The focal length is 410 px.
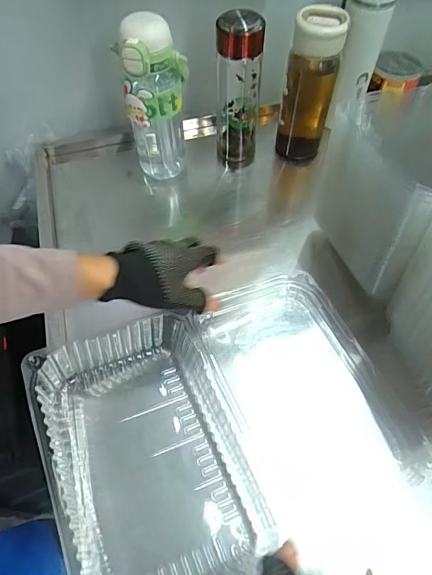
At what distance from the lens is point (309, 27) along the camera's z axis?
20.06 inches

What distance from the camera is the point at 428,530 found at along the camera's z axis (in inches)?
15.64

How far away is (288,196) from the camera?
0.82 m

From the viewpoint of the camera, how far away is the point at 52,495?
0.34m

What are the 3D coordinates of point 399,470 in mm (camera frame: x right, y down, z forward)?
(189, 190, 421)

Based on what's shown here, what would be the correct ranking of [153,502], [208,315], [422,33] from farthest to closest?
[422,33] > [208,315] > [153,502]

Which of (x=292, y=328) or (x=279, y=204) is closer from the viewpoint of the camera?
(x=292, y=328)

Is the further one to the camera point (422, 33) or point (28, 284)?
point (422, 33)

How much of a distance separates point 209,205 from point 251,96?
33.6 centimetres

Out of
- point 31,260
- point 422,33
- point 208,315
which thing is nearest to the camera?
point 31,260

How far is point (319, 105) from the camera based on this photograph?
2.048 ft

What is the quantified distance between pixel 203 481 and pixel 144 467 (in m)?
0.06

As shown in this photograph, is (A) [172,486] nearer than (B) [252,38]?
Yes

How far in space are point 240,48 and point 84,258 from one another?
367 millimetres

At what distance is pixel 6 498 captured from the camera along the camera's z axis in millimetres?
853

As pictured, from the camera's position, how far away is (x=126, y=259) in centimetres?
42.9

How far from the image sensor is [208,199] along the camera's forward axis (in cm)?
89.8

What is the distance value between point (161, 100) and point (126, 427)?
16.13 inches

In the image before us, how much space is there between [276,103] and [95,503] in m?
0.67

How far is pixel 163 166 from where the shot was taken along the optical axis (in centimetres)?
64.7

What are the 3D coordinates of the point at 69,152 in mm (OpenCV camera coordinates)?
(-252, -231, 703)

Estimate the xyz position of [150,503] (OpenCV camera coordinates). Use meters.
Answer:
(-0.066, 0.217, 0.405)

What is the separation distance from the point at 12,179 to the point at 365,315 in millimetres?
645
